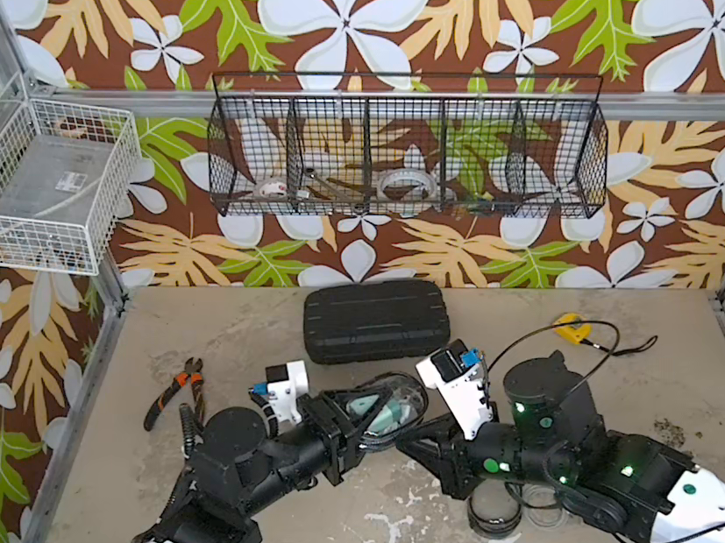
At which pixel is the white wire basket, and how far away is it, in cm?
(46, 186), 87.0 cm
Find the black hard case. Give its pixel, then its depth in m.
(342, 322), 1.117 m
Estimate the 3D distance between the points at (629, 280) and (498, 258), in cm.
27.1
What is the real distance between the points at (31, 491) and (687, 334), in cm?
115.5
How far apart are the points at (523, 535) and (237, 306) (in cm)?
66.9
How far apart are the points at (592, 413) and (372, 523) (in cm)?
47.5
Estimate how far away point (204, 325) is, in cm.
118.3
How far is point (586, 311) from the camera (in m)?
1.215
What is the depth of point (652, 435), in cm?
104.3
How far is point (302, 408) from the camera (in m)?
0.666
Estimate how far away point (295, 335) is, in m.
1.163
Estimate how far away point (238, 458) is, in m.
0.565
